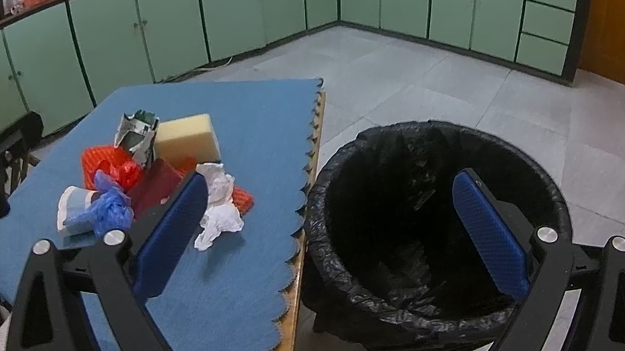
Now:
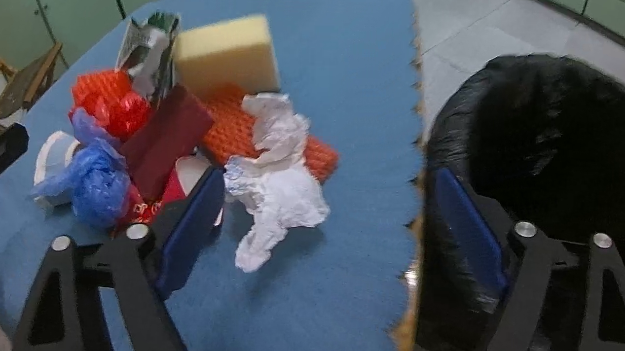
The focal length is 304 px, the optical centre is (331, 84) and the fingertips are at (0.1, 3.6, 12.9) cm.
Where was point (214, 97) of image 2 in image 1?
[180, 165]
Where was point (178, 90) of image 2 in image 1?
[159, 160]
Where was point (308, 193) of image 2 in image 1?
[233, 215]
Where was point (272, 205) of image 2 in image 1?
[212, 220]
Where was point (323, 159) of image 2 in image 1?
[243, 199]
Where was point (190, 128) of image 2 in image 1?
[167, 183]
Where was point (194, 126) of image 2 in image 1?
[169, 182]
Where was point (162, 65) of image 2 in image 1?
[150, 146]
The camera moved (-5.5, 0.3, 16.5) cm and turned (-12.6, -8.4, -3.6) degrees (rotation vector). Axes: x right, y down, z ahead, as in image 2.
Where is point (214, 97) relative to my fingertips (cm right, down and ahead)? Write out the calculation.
Same point in image 1: (180, 165)
Lens distortion: too large to triangulate
Depth by eye ≈ 27.4 cm
Right of the camera ≈ -11.1 cm
Down from the camera ≈ 1.2 cm
Offset = (right, down, depth) − fingertips = (-11.1, 1.2, 27.4) − (0.1, 3.6, 12.9) = (-11.2, -2.4, 14.5) cm
Would closing now pinch that exact spot? no
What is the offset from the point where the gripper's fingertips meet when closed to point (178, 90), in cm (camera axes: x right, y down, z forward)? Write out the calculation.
Same point in image 1: (159, 160)
Lens distortion: too large to triangulate
Depth by eye ≈ 20.7 cm
Right of the camera ≈ -11.4 cm
Down from the camera ≈ 0.4 cm
Offset = (right, down, depth) − fingertips = (-11.4, 0.4, 20.7) − (0.1, 3.6, 12.9) = (-11.5, -3.2, 7.8) cm
Would closing now pinch that exact spot? no
